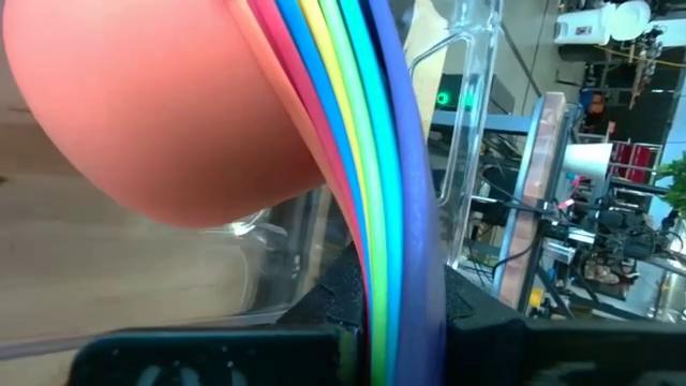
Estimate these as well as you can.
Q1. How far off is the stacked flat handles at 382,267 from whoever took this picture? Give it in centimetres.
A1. Close to 6.5 cm.

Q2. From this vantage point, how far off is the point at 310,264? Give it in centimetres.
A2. About 23.2 cm from the camera.

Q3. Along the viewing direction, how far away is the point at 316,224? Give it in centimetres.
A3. Somewhere near 23.1 cm.

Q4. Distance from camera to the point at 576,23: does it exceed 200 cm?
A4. Yes.

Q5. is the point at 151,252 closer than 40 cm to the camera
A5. Yes.

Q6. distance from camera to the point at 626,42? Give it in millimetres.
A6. Looks like 3631 mm.

